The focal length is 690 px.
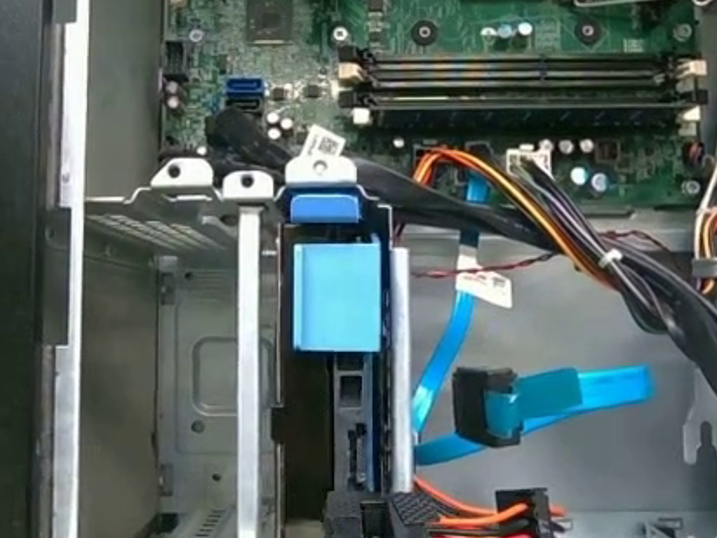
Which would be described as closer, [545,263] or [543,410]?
[543,410]

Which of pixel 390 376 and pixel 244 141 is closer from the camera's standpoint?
pixel 390 376

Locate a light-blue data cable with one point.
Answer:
(543, 397)

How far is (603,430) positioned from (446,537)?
17.8cm

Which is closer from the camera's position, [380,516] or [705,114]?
[380,516]

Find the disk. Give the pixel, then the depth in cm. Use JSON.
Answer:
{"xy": [338, 293], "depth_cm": 16.7}

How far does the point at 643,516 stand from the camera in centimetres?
32.0

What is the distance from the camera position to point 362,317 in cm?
16.7

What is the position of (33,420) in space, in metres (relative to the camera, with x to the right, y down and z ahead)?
(-0.072, 0.033, 0.149)

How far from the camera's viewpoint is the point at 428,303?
322mm

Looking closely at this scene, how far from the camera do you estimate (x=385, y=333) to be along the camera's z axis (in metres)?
0.177

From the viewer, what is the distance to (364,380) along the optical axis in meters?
0.171

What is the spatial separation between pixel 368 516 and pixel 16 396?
0.083m

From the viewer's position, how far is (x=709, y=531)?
0.315 meters

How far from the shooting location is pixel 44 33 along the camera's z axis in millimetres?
155

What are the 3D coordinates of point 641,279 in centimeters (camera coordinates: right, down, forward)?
(10.2, 0.4, 25.3)

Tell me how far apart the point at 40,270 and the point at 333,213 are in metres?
0.068

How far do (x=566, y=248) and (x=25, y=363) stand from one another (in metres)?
0.187

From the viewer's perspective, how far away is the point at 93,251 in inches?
9.10
